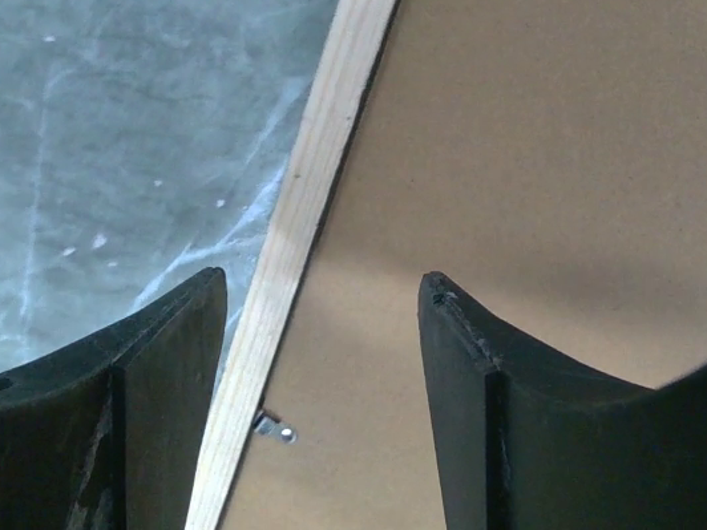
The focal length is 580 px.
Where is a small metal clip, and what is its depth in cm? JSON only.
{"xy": [269, 427], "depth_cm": 21.2}
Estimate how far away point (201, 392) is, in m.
0.12
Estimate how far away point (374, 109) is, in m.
0.18
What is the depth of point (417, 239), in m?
0.19
